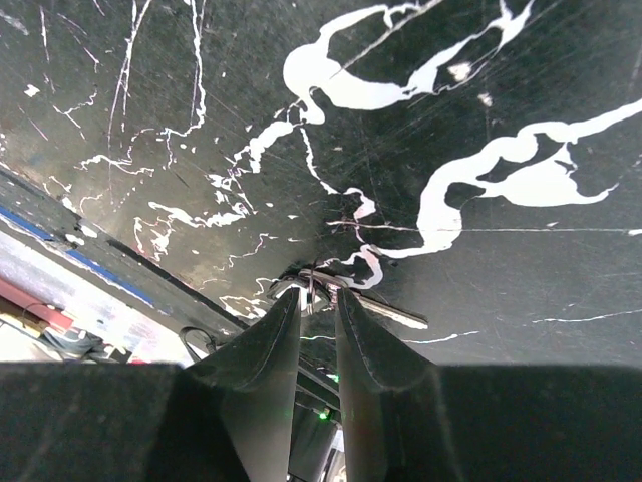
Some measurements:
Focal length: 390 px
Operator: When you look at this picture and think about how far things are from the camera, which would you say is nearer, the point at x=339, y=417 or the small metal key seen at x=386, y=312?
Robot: The small metal key seen at x=386, y=312 is nearer the lens.
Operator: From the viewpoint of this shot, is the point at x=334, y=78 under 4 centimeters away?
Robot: No.
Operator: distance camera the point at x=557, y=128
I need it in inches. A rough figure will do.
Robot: Its depth is about 3 inches.
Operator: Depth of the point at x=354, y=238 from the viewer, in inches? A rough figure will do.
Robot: The point at x=354, y=238 sits about 5 inches away.
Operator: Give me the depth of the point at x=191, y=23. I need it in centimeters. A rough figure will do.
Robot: Approximately 8 centimeters.
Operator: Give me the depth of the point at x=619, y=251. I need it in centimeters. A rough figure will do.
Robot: The point at x=619, y=251 sits about 9 centimeters away.
